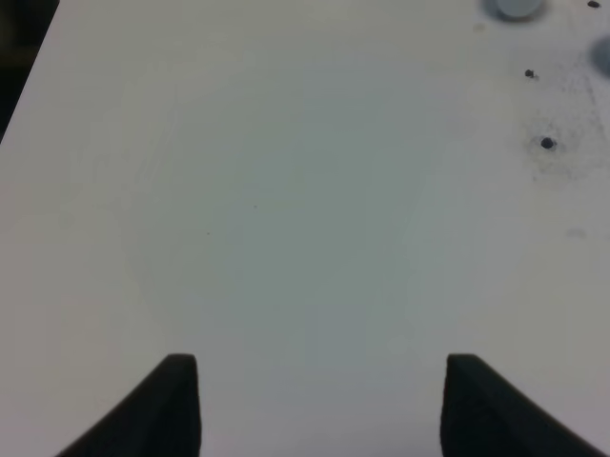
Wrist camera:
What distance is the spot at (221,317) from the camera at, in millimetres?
around 375 millimetres
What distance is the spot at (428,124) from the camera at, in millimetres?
around 458 millimetres
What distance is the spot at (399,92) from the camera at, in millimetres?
around 478 millimetres
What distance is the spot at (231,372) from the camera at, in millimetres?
around 354 millimetres
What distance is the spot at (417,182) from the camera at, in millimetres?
around 427 millimetres
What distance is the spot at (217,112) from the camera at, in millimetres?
around 476 millimetres
